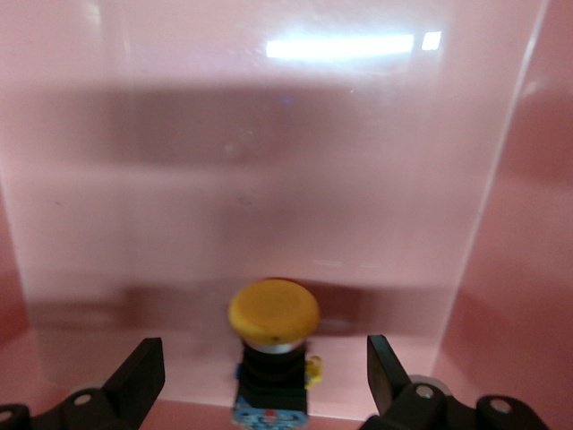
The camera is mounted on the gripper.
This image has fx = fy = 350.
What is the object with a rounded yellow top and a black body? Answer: A push button
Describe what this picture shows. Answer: A yellow-topped push button sits in a shiny pinkish-red bin between two black gripper fingers.
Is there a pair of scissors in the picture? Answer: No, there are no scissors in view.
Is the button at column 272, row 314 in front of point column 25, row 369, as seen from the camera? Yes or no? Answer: yes
